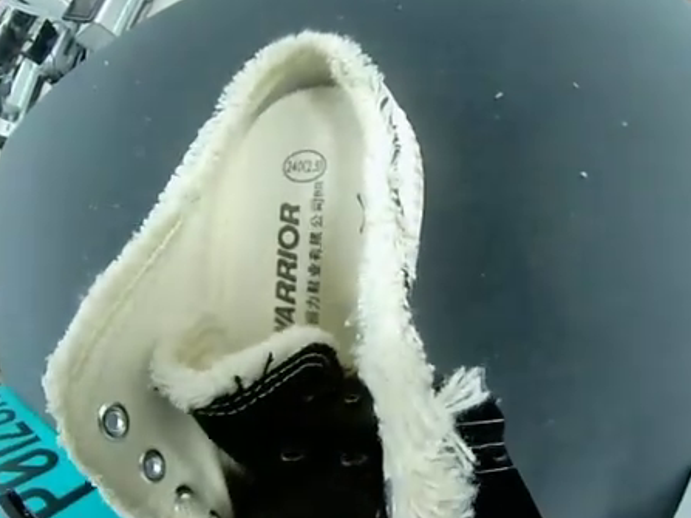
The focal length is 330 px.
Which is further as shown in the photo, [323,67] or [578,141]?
[578,141]

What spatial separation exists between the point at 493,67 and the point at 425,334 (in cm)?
12.6

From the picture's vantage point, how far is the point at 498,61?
122mm

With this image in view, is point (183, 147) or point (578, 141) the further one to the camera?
point (183, 147)

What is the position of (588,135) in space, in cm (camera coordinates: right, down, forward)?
(11.0, -5.8, 11.2)

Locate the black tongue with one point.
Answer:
[291,404]

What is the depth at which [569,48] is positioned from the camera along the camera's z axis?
0.113 meters

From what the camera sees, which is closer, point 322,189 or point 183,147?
point 322,189

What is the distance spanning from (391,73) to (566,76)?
0.288 ft

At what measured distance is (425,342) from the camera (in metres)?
0.128

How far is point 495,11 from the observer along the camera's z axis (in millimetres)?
122

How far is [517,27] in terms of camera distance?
0.391ft

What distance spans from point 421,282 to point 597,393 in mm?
103

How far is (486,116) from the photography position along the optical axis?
0.123 meters

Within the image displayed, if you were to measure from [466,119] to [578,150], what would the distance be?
0.055 m

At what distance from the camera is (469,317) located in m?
0.124

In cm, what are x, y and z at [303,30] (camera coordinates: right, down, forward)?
(-2.7, -12.1, 14.3)

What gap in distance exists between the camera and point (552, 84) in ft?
0.380
